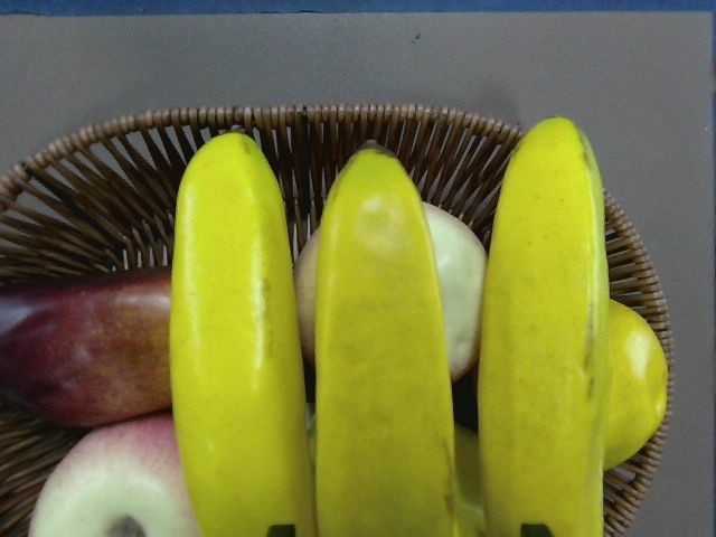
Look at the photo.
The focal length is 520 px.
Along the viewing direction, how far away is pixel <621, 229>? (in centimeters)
That's 21.9 cm.
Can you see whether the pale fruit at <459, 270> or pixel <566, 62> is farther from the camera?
Probably pixel <566, 62>.
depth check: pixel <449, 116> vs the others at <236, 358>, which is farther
The farther one is pixel <449, 116>.
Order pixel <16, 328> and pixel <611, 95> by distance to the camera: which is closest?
Pixel <16, 328> is nearer the lens.
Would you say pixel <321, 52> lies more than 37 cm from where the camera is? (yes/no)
No
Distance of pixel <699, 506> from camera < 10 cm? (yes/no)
No
